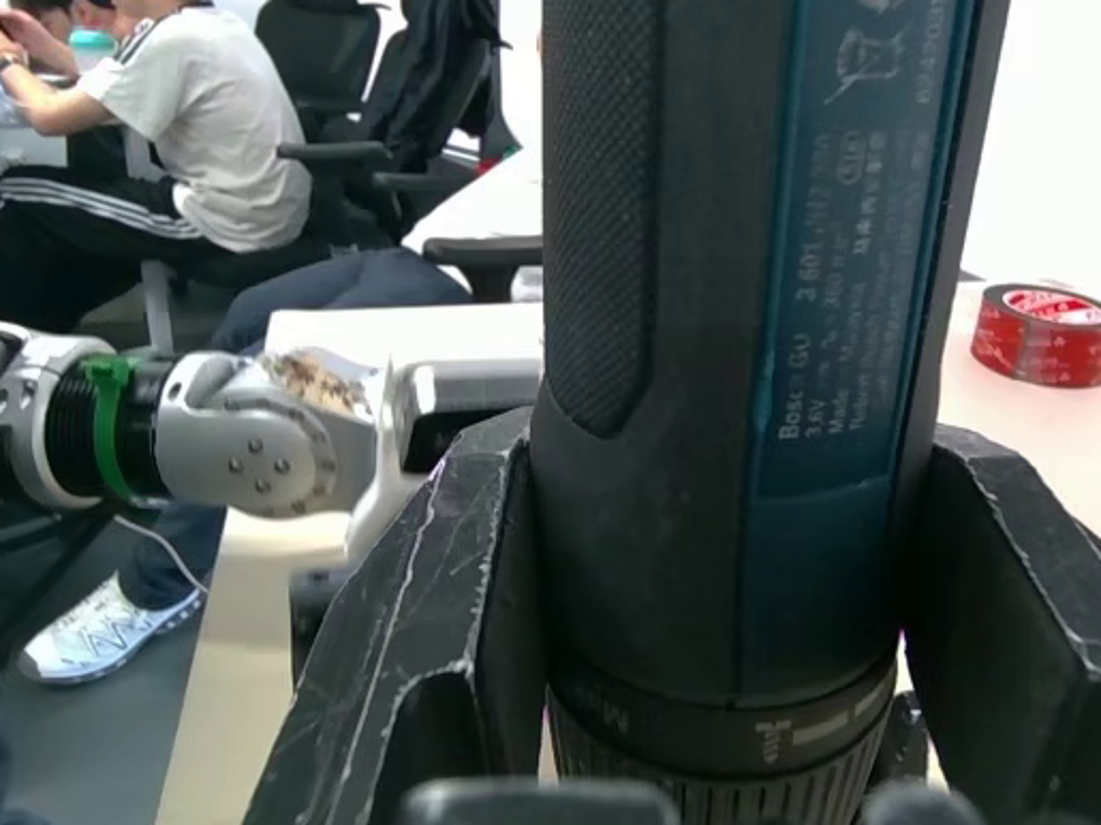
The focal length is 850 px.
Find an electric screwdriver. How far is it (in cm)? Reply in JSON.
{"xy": [772, 56], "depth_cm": 5.5}
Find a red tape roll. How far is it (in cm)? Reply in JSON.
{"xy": [1037, 334], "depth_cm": 63.8}
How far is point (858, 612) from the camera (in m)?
0.074
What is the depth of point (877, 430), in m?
0.067
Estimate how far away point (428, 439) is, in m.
0.241
